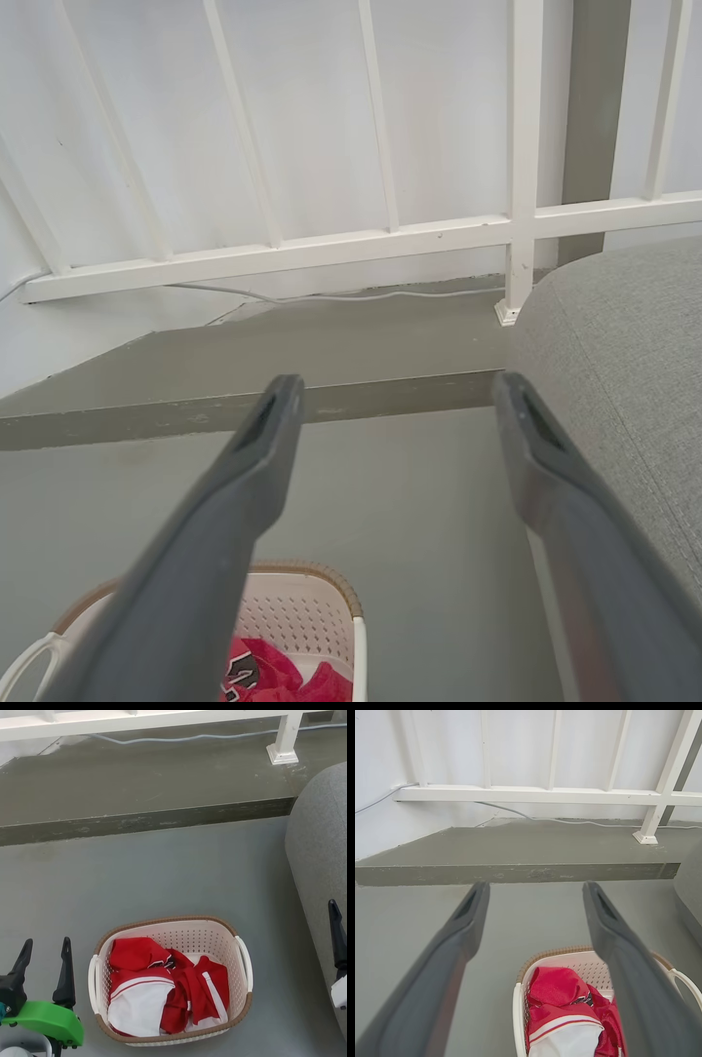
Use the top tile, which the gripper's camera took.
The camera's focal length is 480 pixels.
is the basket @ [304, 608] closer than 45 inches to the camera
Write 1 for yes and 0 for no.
1
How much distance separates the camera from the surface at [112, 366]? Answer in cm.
93.5 centimeters
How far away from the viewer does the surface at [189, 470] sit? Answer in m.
0.764 meters
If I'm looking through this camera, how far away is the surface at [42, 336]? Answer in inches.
35.6 inches
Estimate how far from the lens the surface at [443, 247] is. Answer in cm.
75.7 centimeters
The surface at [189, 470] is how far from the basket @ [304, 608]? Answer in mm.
372 millimeters
